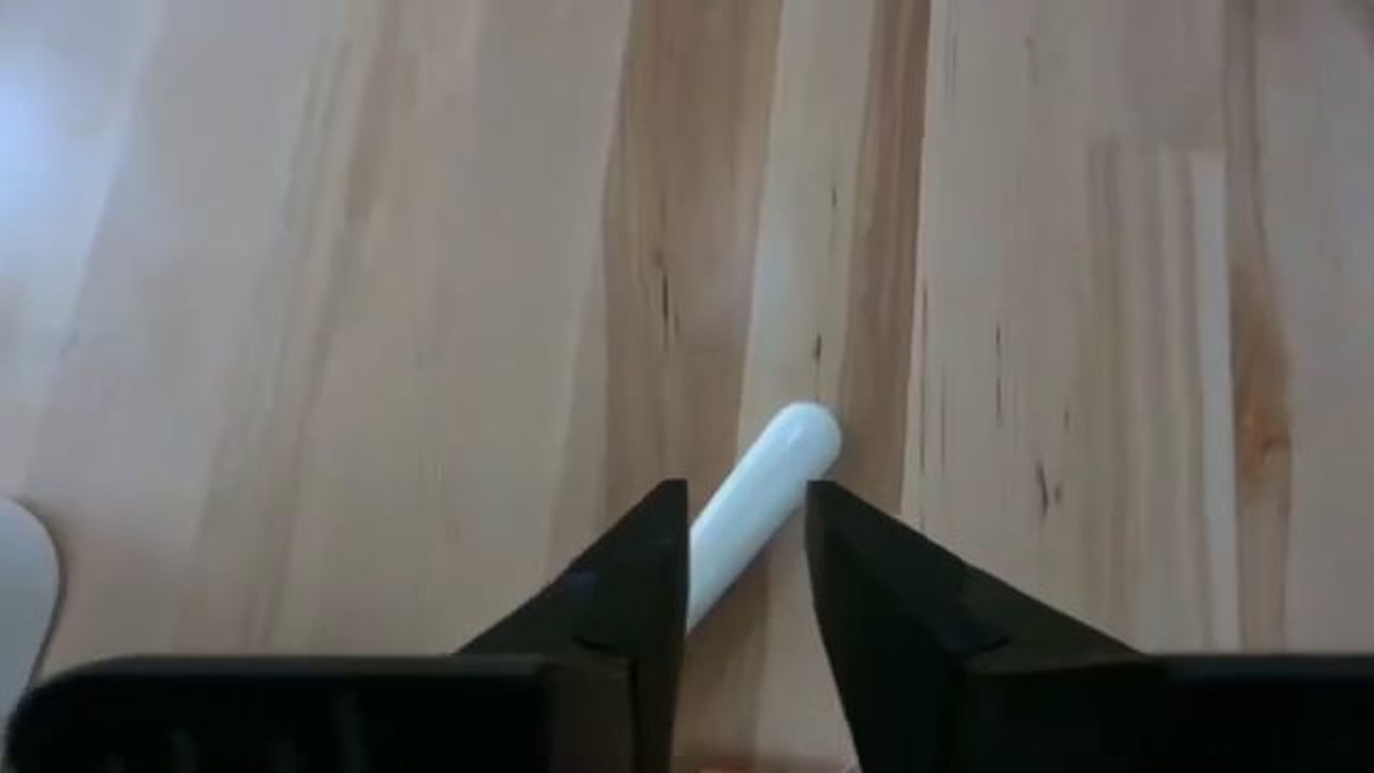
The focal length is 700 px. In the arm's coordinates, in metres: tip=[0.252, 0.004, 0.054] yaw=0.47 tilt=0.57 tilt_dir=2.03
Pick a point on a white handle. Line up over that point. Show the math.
White handle: at (767, 477)
Where the gripper would land: (733, 526)
Offset right in the picture ≈ 0.008 m
Offset up in the picture ≈ 0.012 m
Picture right, in the arm's axes = (cos(yaw), sin(yaw)) = (cos(0.47), sin(0.47)) = (0.892, 0.453)
Picture up, in the arm's axes = (-sin(yaw), cos(yaw)) = (-0.453, 0.892)
Move = offset right * picture right + offset up * picture up = 0.008 * (0.892, 0.453) + 0.012 * (-0.453, 0.892) = (0.002, 0.014) m
Goal = tip + move = (0.252, 0.004) + (0.002, 0.014) = (0.254, 0.018) m
Distance to move = sqrt(0.002^2 + 0.014^2) = 0.014 m
Lined up before the move (within 0.02 m)? 0.014 < 0.02, so yes
